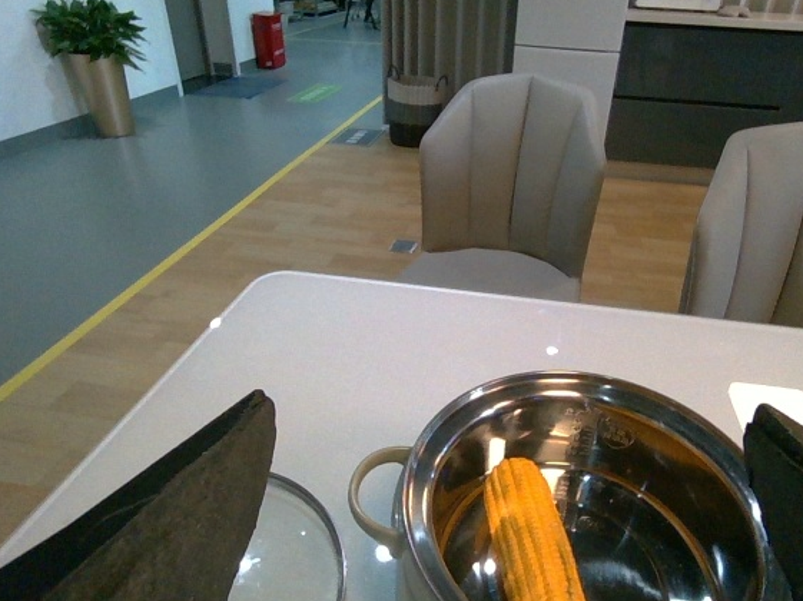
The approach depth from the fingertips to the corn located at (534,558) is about 13.9 centimeters.
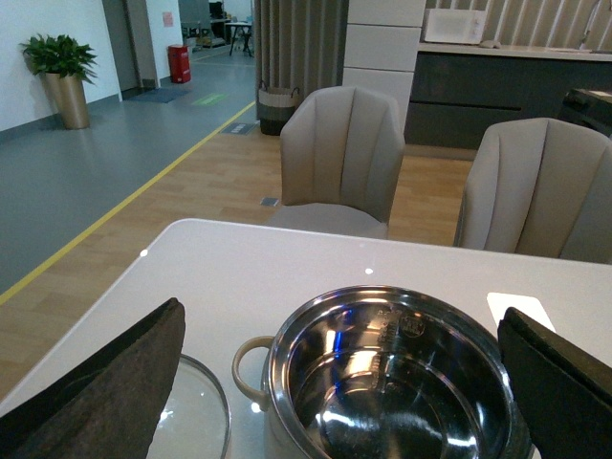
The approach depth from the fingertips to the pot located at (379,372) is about 23.2 centimeters.
